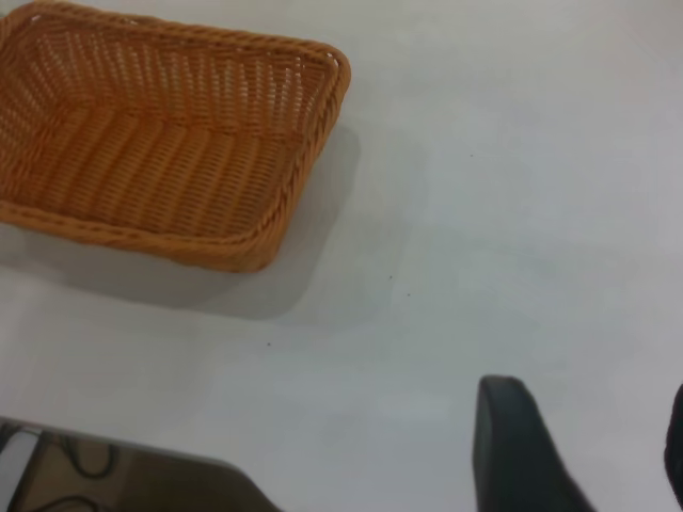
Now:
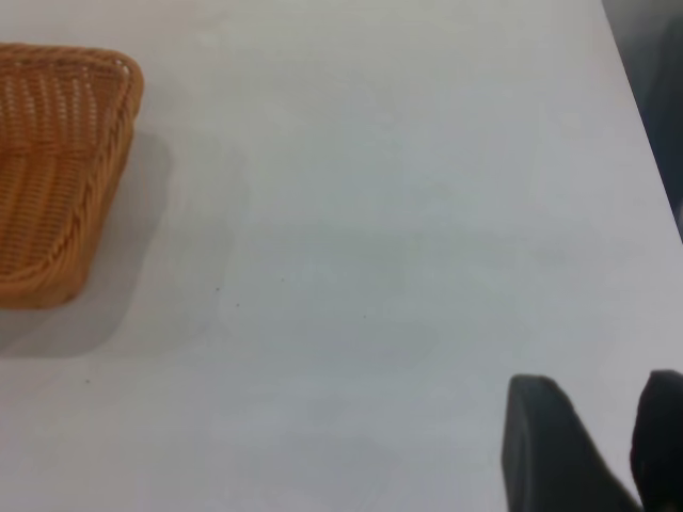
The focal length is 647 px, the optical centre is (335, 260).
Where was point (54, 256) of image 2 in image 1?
[263, 227]
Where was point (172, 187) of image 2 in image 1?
[359, 175]
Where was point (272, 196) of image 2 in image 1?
[453, 194]
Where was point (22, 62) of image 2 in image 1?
[243, 48]
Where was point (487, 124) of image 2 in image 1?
out of view
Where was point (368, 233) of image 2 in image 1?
[549, 241]
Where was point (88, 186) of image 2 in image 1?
[295, 166]
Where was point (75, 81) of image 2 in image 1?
[287, 69]
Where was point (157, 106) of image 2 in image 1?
[352, 98]
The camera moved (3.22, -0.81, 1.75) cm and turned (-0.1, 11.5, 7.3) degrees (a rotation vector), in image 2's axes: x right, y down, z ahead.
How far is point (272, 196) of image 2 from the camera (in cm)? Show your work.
Match in image 1: (453, 194)
Lens distortion: small
Without the rotation = (453, 194) rotated by (0.1, -11.5, -7.3) degrees = (313, 188)
Shift in x = 313 - 272 = 41 px
Pixels from centre = 313 - 335 = -22 px
Depth = (focal length * move right - pixels from centre * move ahead) / shift = (647 * 3.22 - (-22) * 1.75) / 41 = (2083.34 - (-38.5)) / 41 = 2121.84 / 41 = 51.8 cm
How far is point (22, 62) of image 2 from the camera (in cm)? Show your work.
Match in image 1: (243, 48)
Lens distortion: small
Without the rotation = (243, 48) rotated by (0.1, -11.5, -7.3) degrees = (76, 58)
Shift in x = 76 - 22 = 54 px
Pixels from centre = 76 - 335 = -259 px
Depth = (focal length * move right - pixels from centre * move ahead) / shift = (647 * 3.22 - (-259) * 1.75) / 54 = (2083.34 - (-453.25)) / 54 = 2536.59 / 54 = 47.0 cm
